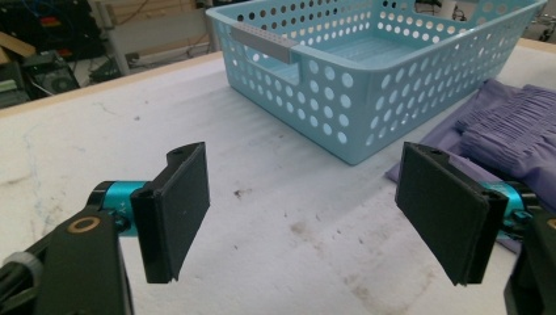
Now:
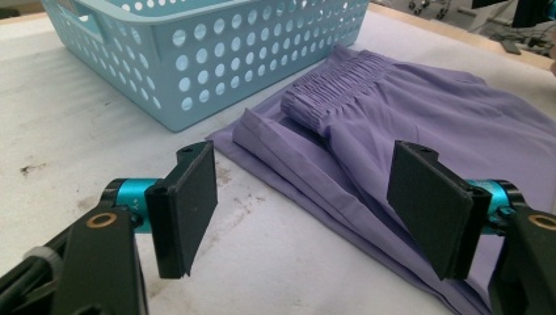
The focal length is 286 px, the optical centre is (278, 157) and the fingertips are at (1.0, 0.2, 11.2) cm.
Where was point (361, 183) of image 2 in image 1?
out of view
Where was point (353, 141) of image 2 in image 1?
out of view
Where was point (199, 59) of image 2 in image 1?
[391, 99]
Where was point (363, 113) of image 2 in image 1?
out of view
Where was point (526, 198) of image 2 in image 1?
out of view
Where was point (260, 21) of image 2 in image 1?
[439, 63]
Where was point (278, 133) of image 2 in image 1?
[478, 172]
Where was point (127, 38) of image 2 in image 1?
[333, 82]
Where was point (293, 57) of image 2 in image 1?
[449, 93]
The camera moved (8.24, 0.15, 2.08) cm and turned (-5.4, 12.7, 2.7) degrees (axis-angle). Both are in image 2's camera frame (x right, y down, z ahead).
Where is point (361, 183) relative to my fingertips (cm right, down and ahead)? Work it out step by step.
Match in image 1: out of view, so can't triangulate
Depth ≈ 16.8 cm
Right of the camera = (x - centre x) × depth / focal length = (361 - 278) × 16.8 / 286 = 4.9 cm
Down from the camera = (y - centre y) × depth / focal length = (183 - 157) × 16.8 / 286 = 1.5 cm
From the fingertips = (right, down, depth) - fingertips = (4.9, 1.5, 16.8) - (1.0, 0.2, 11.2) = (3.9, 1.3, 5.6) cm
Between the fingers? no
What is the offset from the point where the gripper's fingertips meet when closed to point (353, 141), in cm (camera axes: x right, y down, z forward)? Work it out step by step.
Match in image 1: out of view, so can't triangulate
Depth ≈ 18.0 cm
Right of the camera = (x - centre x) × depth / focal length = (353 - 278) × 18.0 / 286 = 4.7 cm
Down from the camera = (y - centre y) × depth / focal length = (141 - 157) × 18.0 / 286 = -1.0 cm
From the fingertips = (right, down, depth) - fingertips = (4.7, -1.0, 18.0) - (1.0, 0.2, 11.2) = (3.7, -1.2, 6.8) cm
Between the fingers? no
